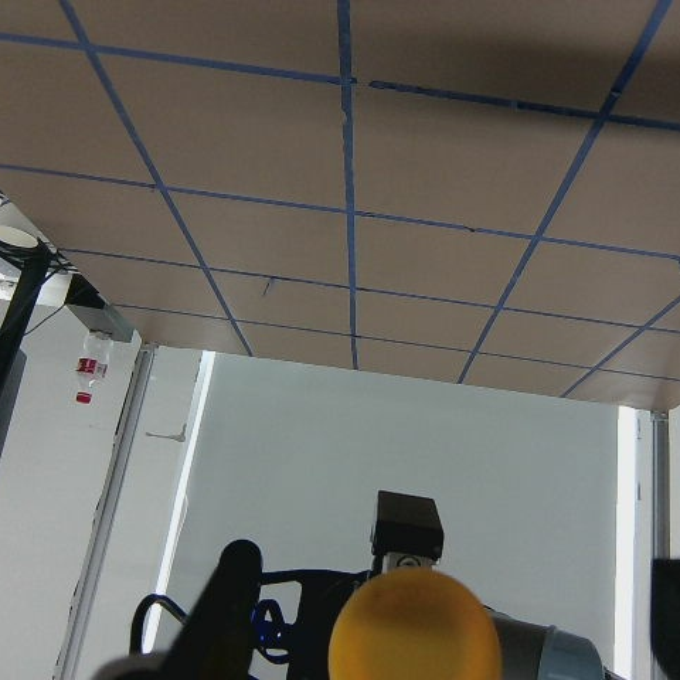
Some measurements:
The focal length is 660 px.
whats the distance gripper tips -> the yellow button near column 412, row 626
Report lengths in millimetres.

14 mm

